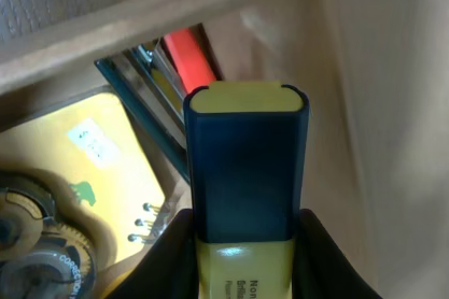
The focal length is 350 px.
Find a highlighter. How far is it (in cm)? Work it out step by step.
Pixel: (246, 116)
Endpoints: (192, 190), (300, 190)
Span in pixels = 300 - 192 = 108 px
Real span ≈ 2.4 cm
Distance from the camera = focal length * real span / span in pixels = 350 * 2.4 / 108 = 7.8 cm
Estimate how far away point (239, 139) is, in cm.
7.2
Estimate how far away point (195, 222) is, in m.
0.081
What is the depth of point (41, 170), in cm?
13.7
